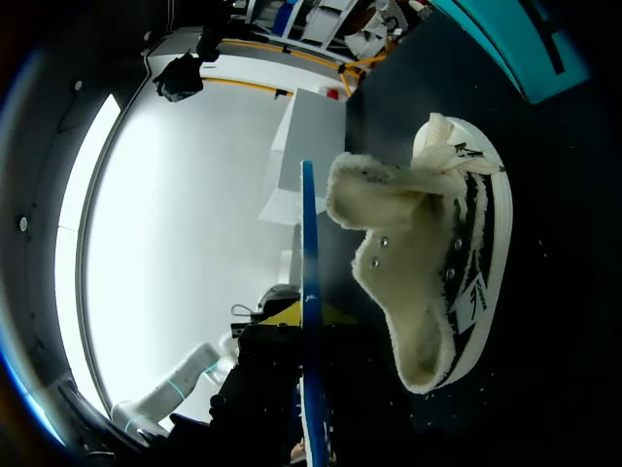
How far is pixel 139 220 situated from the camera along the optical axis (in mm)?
1248

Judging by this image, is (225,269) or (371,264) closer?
(371,264)

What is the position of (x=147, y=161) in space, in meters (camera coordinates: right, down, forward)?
(-1.425, -0.596, 1.279)

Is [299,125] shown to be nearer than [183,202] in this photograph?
Yes

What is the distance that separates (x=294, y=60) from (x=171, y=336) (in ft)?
9.308

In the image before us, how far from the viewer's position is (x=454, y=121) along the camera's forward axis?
0.421 feet

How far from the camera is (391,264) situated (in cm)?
15.3

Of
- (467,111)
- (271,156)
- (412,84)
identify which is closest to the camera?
(467,111)

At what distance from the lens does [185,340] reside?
1.289 m

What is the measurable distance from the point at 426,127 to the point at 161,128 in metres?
2.046

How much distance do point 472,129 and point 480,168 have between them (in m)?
0.052

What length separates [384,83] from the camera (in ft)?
1.028

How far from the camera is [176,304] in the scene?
51.51 inches

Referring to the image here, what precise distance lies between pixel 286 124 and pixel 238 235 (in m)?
1.133

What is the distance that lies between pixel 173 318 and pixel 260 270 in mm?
874

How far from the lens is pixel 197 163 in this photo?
1.443m

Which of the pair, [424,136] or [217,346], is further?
[217,346]

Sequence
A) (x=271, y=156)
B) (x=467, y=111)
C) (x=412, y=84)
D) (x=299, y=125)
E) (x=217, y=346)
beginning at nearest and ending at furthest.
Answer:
(x=467, y=111) < (x=412, y=84) < (x=299, y=125) < (x=271, y=156) < (x=217, y=346)

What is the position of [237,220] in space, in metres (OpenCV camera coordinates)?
(-0.582, -0.083, 1.537)

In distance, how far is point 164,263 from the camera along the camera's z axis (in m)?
1.308

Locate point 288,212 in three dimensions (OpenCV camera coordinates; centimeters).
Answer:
(-6.7, -5.1, 57.3)

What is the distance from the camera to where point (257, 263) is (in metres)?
1.565

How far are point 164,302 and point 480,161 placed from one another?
6.106 ft
